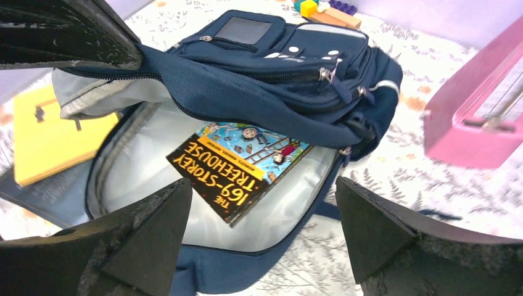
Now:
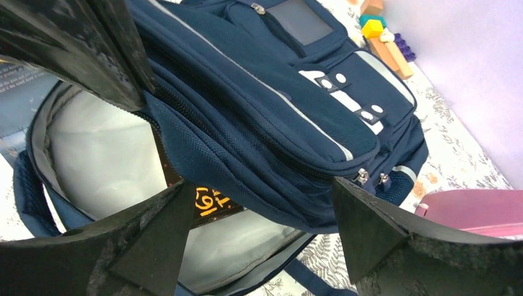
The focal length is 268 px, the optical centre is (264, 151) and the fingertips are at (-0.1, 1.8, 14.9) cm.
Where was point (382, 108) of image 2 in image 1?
[338, 50]
